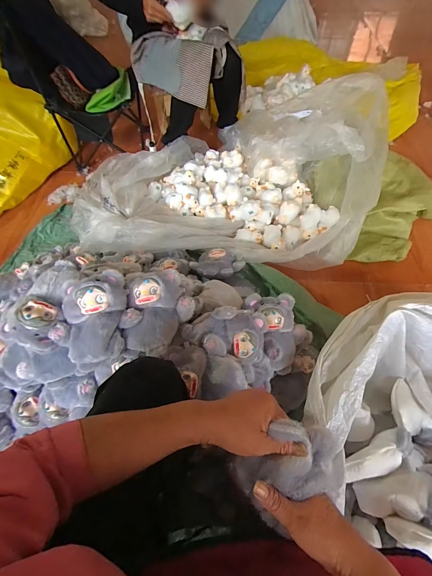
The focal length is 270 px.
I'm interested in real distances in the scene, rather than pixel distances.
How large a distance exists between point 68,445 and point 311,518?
0.915ft

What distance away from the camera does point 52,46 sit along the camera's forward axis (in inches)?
38.25

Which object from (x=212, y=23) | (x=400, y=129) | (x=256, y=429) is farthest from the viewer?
(x=400, y=129)

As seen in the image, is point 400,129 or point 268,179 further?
point 400,129

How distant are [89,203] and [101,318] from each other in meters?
0.559

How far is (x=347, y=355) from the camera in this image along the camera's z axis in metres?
0.652

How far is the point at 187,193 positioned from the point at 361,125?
69.8cm

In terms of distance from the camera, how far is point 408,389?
2.157 ft

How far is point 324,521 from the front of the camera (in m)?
0.288

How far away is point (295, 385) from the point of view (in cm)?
72.3

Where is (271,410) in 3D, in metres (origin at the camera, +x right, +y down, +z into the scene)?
(0.067, 0.148, 0.325)

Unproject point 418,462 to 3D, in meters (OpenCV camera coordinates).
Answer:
(0.457, 0.394, 0.612)

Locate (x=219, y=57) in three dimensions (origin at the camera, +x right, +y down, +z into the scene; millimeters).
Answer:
(13, -779, 915)

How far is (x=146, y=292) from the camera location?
0.561 m

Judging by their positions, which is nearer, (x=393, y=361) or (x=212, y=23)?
(x=393, y=361)

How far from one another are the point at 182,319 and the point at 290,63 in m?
1.838

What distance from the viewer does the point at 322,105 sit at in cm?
112.3

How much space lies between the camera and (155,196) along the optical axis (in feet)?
3.620

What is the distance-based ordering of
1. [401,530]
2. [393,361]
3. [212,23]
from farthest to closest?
[212,23] → [393,361] → [401,530]

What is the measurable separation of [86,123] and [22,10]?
1.316ft

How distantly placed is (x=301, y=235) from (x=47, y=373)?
2.903 ft

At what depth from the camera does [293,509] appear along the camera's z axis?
294 millimetres

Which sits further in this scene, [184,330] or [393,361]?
[393,361]
